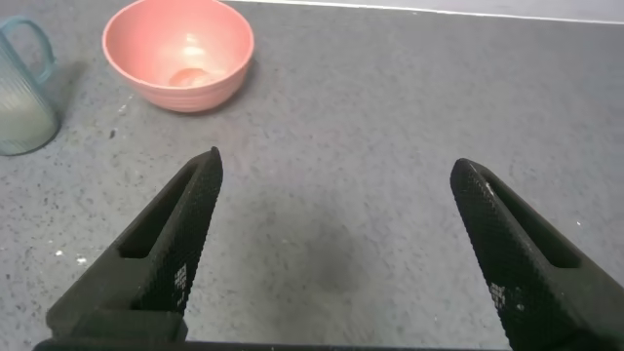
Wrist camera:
Ranking the surface at (72,86) and the surface at (435,58) by distance from the camera, which comes out farther? Use a full sentence.
For the surface at (72,86) versus the surface at (435,58), the deeper object is the surface at (435,58).
Looking at this photo, what's the depth of the surface at (502,336)? In cm, please. Use a full sentence.
The depth of the surface at (502,336) is 29 cm.
At which pixel can you see the bowl, and how far away, in cm?
(179,53), 39 cm
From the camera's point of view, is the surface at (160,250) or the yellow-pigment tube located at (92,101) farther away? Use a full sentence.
I can't see the yellow-pigment tube here.
Which has the larger depth value, the surface at (453,134) or the cup located at (21,93)? Use a full sentence.
From the camera's viewpoint, the farther of the surface at (453,134) and the cup located at (21,93) is the surface at (453,134).
